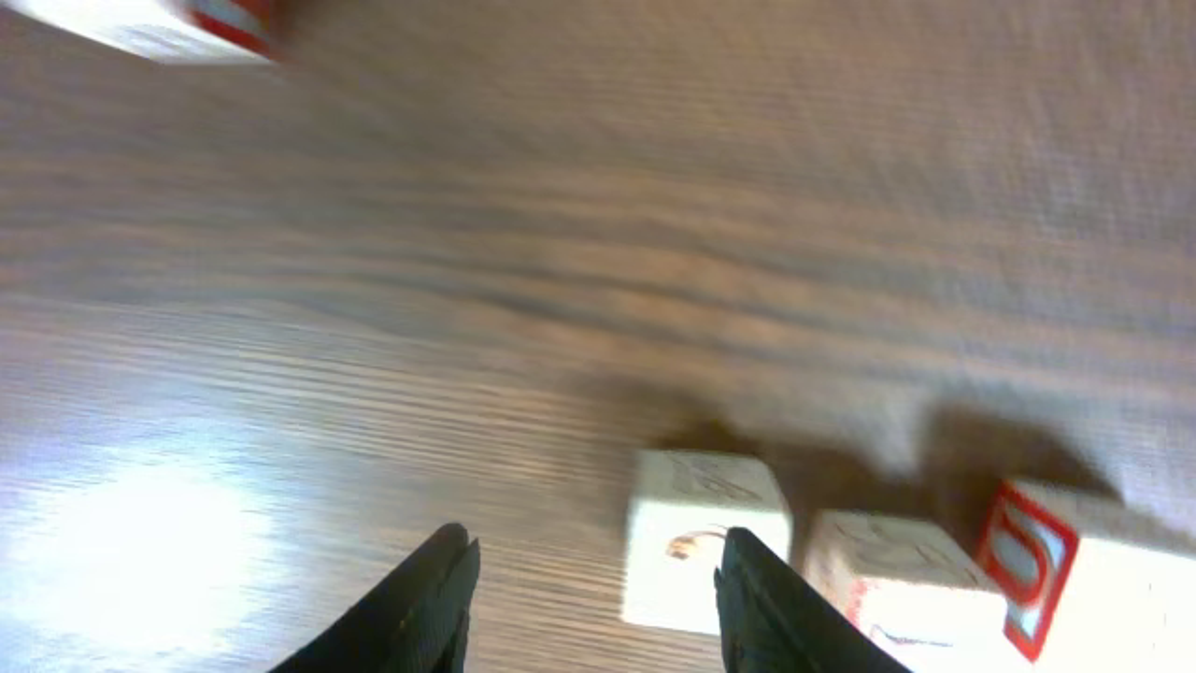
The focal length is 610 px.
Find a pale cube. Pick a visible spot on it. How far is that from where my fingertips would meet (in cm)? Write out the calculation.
Where the fingertips would meet: pixel (591, 557), depth: about 9.5 cm
Pale cube: pixel (696, 529), depth: about 12.5 cm
Forward = object depth - fingertip depth = 12.5 - 9.5 = 3.0 cm
Right of the fingertips: about 2.2 cm
Down from the fingertips: about 0.5 cm
Total distance = sqrt(forward^2 + right^2 + down^2) = sqrt(3.0^2 + 2.2^2 + 0.5^2) = 3.8 cm
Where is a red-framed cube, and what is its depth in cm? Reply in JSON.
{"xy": [1028, 548], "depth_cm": 13.1}
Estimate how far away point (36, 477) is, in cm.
17.1
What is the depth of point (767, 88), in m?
0.14
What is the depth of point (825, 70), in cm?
13.4
